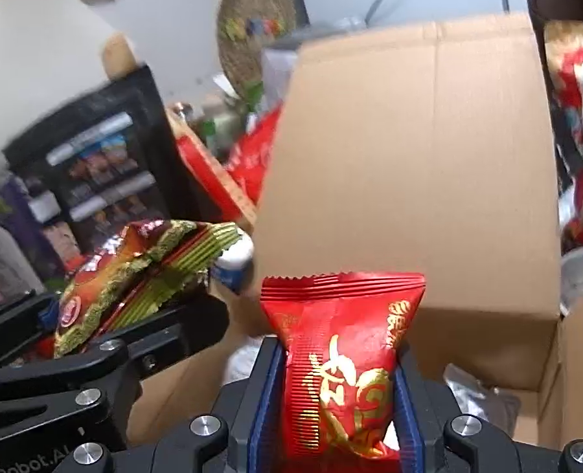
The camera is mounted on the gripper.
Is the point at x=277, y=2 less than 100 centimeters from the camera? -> Yes.
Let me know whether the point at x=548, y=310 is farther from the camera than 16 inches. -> No.
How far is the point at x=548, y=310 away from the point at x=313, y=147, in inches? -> Around 9 inches.
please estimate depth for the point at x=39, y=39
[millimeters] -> Around 378 millimeters.
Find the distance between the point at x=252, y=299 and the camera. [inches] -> Around 12 inches.
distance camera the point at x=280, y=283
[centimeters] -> Around 13 centimeters.
